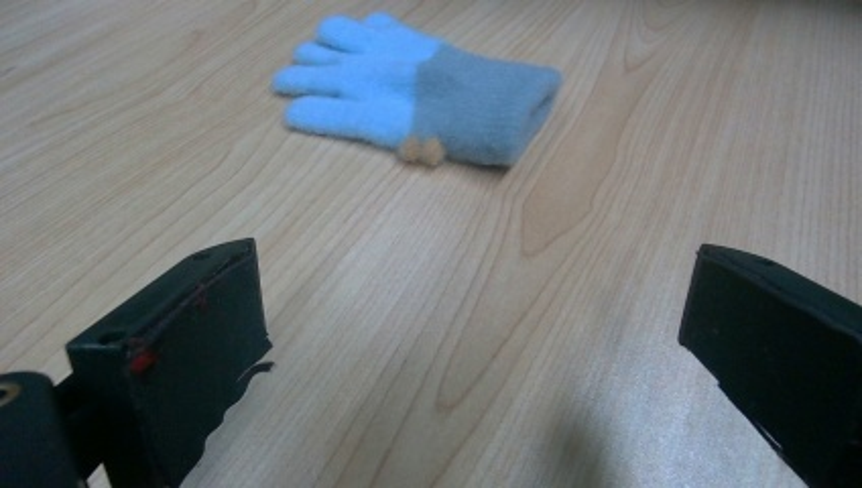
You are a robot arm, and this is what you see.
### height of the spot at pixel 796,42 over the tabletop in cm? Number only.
0.0

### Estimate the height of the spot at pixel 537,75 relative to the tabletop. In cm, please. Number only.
1.9

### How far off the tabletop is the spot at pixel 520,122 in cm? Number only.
1.7

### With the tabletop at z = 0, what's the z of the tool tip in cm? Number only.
2.7

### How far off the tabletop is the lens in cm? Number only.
12.1

